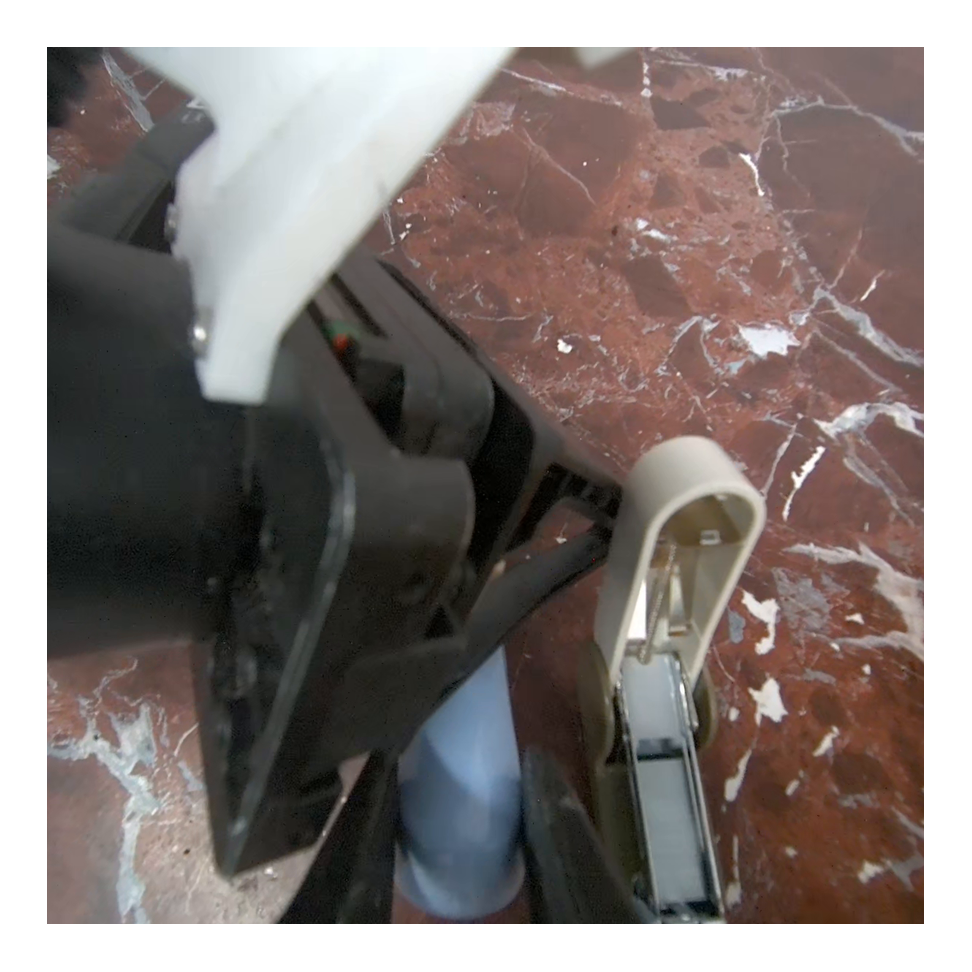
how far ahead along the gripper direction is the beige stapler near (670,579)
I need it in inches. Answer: around 1.3 in
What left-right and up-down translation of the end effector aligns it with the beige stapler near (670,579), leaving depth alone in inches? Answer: 2.0 in to the right, then 0.7 in up
